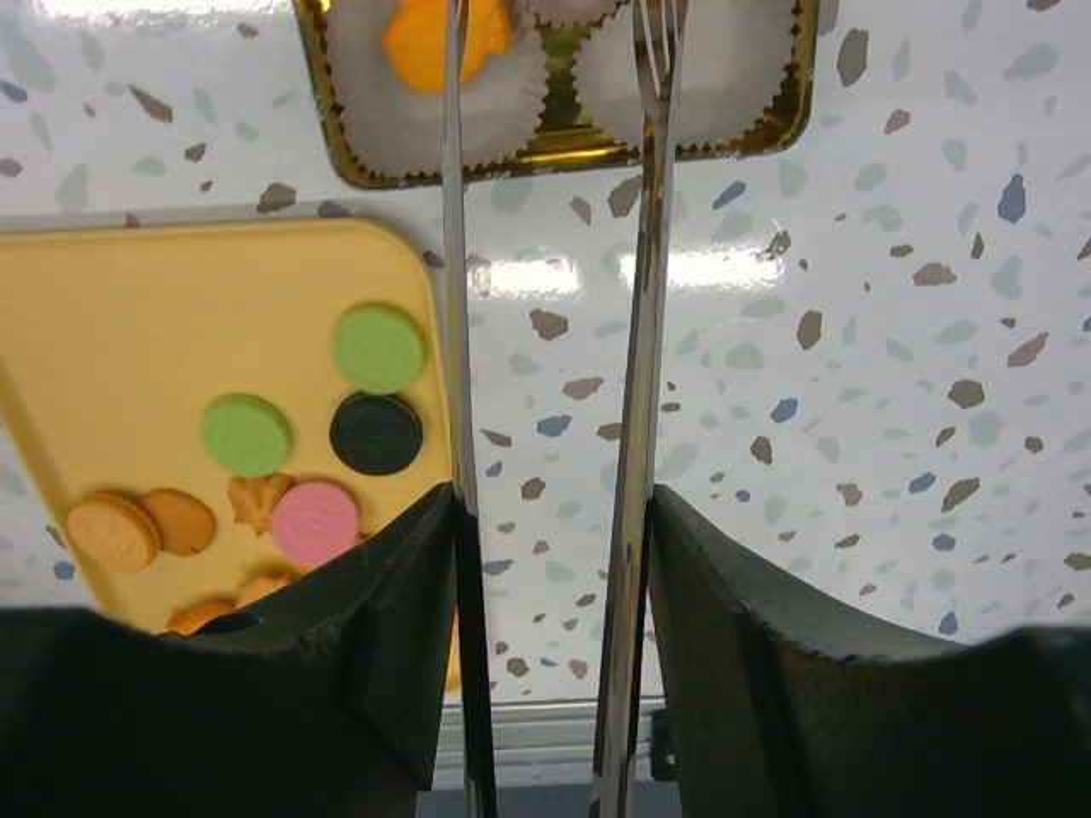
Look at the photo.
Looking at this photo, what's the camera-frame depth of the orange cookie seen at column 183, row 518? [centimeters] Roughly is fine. 36
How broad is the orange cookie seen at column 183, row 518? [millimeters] 29
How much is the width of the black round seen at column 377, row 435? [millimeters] 46
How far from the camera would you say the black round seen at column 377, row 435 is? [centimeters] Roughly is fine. 33
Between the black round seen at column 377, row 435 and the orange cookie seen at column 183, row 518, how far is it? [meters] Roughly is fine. 0.13
